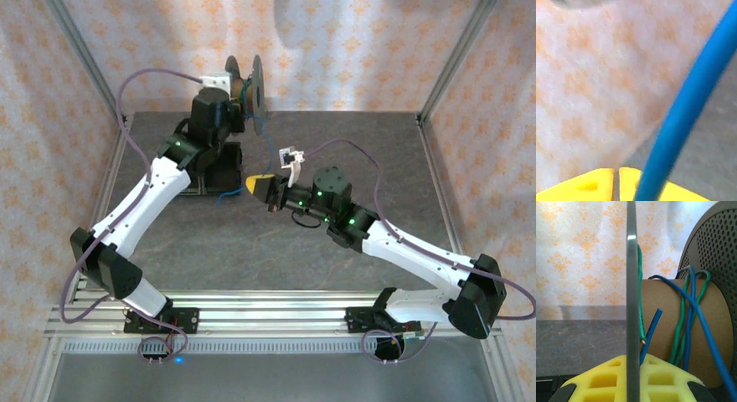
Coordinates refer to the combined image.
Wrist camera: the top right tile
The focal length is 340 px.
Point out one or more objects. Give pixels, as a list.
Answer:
- blue cable (727, 27)

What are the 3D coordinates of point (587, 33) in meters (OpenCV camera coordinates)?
(-0.097, -0.131, 0.650)

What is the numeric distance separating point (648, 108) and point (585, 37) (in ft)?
0.707

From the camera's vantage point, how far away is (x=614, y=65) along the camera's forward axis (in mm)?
694

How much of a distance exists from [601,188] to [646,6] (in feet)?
2.088

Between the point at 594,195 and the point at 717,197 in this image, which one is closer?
the point at 594,195

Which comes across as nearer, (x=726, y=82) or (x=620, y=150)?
(x=726, y=82)

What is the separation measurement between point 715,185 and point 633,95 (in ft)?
0.944

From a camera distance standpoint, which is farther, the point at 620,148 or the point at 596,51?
the point at 620,148

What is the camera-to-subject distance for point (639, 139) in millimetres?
766

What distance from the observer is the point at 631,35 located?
2.258ft

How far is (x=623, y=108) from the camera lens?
732mm

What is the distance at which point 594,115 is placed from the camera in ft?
2.333

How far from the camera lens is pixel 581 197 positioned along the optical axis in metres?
0.076

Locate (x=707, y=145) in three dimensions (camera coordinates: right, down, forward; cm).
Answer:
(11.3, 7.1, 56.4)

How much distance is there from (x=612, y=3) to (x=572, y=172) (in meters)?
0.363

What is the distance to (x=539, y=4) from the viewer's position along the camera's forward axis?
1.960 feet

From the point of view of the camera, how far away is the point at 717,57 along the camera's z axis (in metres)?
0.046
